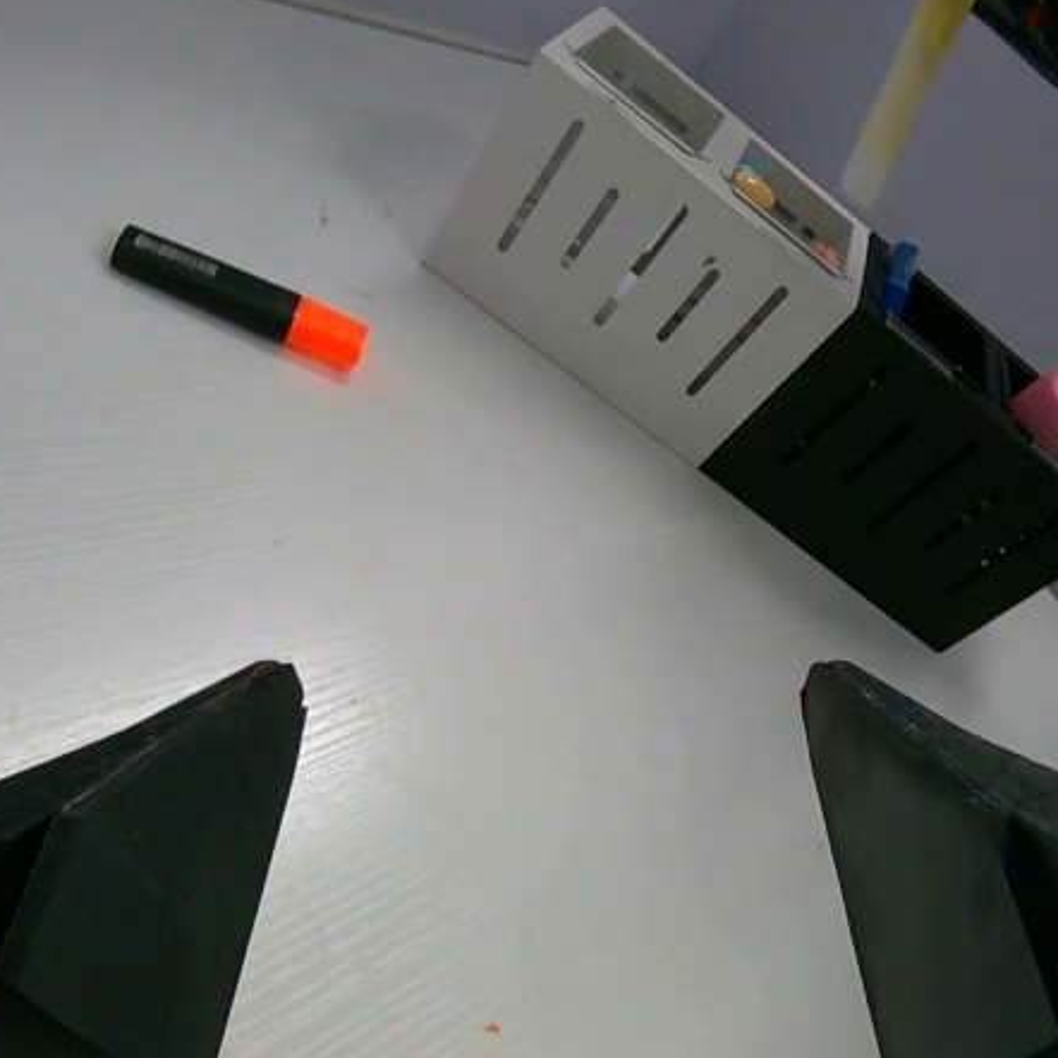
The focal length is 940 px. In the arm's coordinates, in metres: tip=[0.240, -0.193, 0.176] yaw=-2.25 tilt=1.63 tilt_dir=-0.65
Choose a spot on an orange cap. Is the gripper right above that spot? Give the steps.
Orange cap: pixel (321, 333)
Going straight down, the gripper lands at: (247, 993)
Gap right in the picture ~ -0.038 m (as if seen from straight overhead; perspective puts the point's pixel right of the landing spot)
Gap up in the picture ~ 0.259 m
Picture right, in the arm's axes = (cos(yaw), sin(yaw)) = (cos(-2.25), sin(-2.25)) = (-0.628, -0.778)
Picture up, in the arm's axes = (-sin(yaw), cos(yaw)) = (0.778, -0.628)
Move = gap right * picture right + gap up * picture up = -0.038 * (-0.628, -0.778) + 0.259 * (0.778, -0.628) = (0.225, -0.133) m
New position = tip + move = (0.240, -0.193) + (0.225, -0.133) = (0.465, -0.326) m
Distance to move = sqrt(0.225**2 + (-0.133)**2) = 0.261 m
Lined up (within 0.02 m)? 0.261 >= 0.02, so no
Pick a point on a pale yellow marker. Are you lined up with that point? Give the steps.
Pale yellow marker: pixel (896, 96)
Going straight down, the gripper lands at: (247, 993)
Gap right in the picture ~ 0.148 m
Gap up in the picture ~ 0.355 m
Picture right, in the arm's axes = (cos(yaw), sin(yaw)) = (cos(-2.25), sin(-2.25)) = (-0.628, -0.778)
Picture up, in the arm's axes = (-sin(yaw), cos(yaw)) = (0.778, -0.628)
Move = gap right * picture right + gap up * picture up = 0.148 * (-0.628, -0.778) + 0.355 * (0.778, -0.628) = (0.183, -0.338) m
New position = tip + move = (0.240, -0.193) + (0.183, -0.338) = (0.423, -0.531) m
Distance to move = sqrt(0.183**2 + (-0.338)**2) = 0.384 m
Lined up (within 0.02 m)? 0.384 >= 0.02, so no
